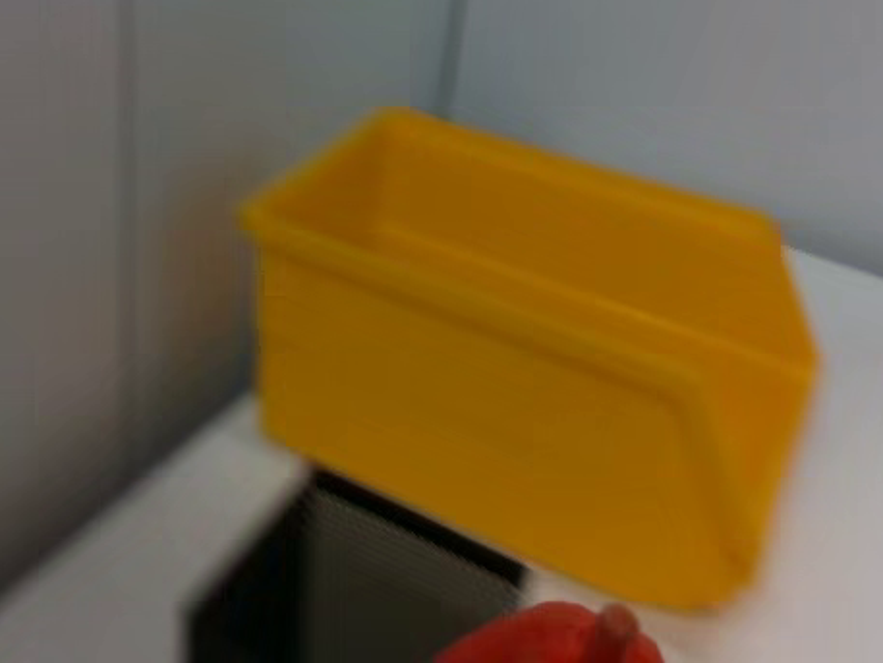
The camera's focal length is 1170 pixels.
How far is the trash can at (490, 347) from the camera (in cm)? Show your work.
Actual span ≈ 21.8 cm
Opposite edges: (258, 280), (796, 436)
Span in the image = √((796 − 258)² + (436 − 280)²) = 560 px
Distance from the camera = focal length × actual span / span in the image = 1170 × 21.8 / 560 = 45.5 cm
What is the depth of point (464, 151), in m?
0.55
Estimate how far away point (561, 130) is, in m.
0.81
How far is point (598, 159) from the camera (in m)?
0.81
